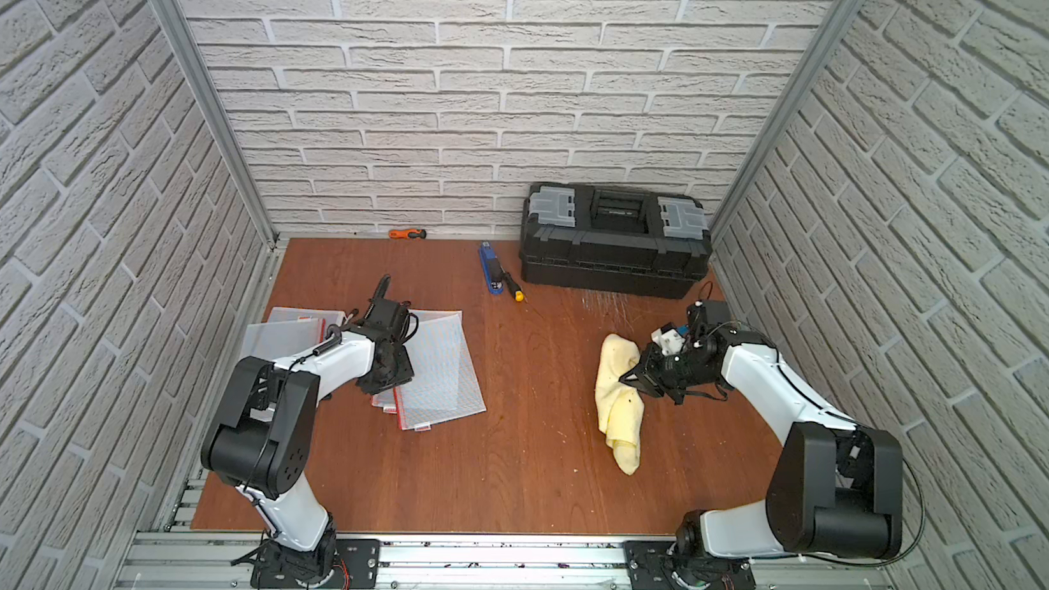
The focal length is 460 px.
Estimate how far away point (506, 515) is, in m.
0.810
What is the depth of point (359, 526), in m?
0.796
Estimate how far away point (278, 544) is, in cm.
64.4
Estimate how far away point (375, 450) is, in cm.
88.1
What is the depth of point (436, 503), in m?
0.818
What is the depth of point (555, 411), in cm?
93.0
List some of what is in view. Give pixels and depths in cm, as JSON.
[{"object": "black plastic toolbox", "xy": [638, 246], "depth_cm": 98.7}, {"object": "blue tool", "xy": [494, 276], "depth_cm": 109.1}, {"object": "black yellow screwdriver", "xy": [517, 294], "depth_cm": 108.7}]
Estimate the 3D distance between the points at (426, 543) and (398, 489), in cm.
10.1
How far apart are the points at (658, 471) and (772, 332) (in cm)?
43.7
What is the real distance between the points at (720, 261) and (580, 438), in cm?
68.4
